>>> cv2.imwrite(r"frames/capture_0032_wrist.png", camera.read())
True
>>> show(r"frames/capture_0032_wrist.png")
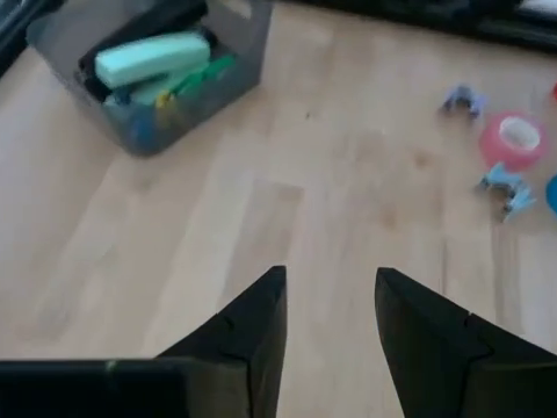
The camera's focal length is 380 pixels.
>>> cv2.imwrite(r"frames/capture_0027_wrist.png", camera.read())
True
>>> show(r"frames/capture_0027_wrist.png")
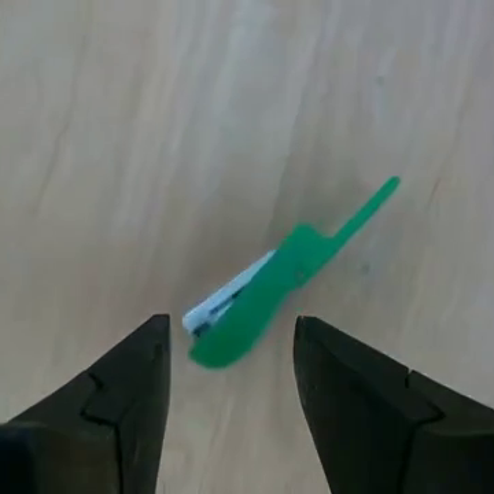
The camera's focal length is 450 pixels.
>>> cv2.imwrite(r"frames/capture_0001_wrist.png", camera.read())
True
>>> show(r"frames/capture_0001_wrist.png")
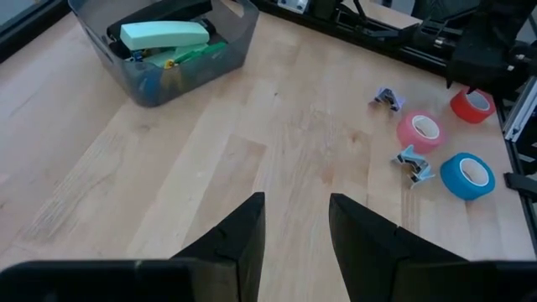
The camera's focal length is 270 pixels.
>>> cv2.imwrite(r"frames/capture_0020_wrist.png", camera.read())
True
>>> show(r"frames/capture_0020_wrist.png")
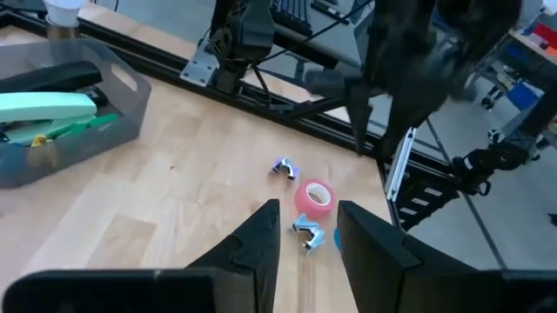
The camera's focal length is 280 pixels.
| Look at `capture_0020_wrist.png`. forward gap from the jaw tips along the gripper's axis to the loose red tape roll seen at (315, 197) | 30.7 centimetres. |
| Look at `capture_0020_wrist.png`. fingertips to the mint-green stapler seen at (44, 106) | 36.8 centimetres. |
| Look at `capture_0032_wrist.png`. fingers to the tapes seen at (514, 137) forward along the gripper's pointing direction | 30.1 centimetres. |
